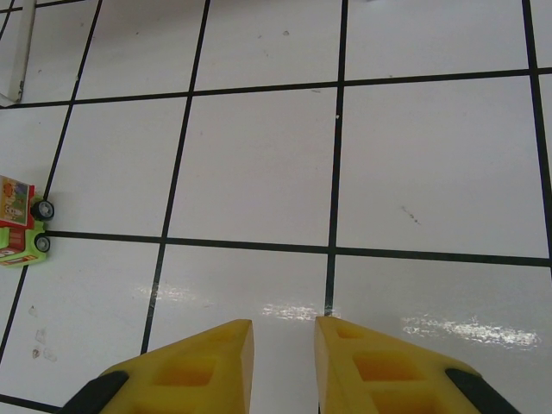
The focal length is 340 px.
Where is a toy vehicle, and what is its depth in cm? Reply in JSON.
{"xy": [26, 211], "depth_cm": 21.1}
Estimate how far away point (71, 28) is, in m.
0.278
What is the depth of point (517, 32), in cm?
18.5
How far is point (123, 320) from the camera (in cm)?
19.6
